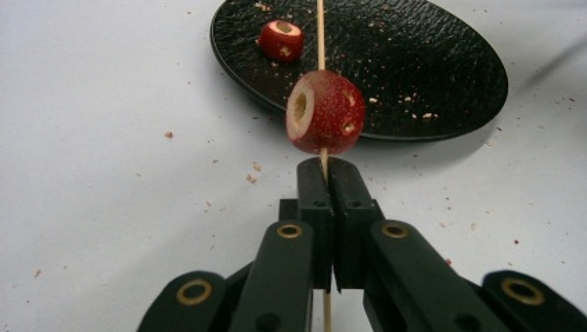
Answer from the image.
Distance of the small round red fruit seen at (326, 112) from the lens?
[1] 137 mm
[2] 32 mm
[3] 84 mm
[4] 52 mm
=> [3]
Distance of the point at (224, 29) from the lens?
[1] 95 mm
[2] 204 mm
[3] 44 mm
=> [2]
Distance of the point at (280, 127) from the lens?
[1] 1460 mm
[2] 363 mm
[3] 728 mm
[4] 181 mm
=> [4]
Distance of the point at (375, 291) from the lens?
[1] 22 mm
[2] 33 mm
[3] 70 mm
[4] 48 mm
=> [3]
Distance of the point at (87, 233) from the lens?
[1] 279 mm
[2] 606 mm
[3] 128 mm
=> [3]
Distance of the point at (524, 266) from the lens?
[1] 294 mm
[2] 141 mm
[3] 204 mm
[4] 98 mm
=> [2]
